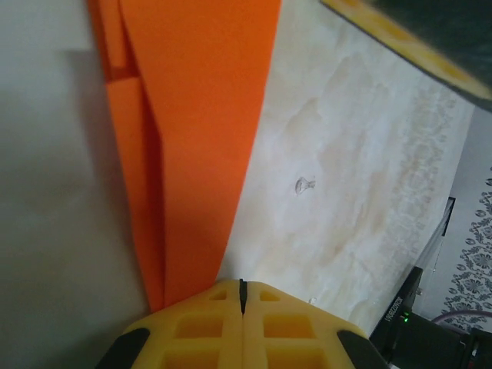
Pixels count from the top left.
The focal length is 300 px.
If I want the fingers aimed exactly at the sheet seen at (200, 115), how do I shift them without going forward?

It needs 0.9 centimetres to the left and 5.8 centimetres up.

How far back from the lens is the sheet seen at (200, 115)?

Maybe 6.3 centimetres.

